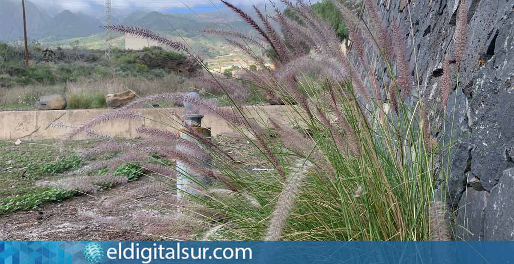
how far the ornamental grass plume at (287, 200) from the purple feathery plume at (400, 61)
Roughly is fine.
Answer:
0.7 m
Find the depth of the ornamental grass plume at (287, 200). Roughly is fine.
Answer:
1.6 m
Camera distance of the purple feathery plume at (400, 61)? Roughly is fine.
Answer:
2.0 m
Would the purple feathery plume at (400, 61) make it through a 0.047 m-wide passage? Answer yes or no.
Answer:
yes
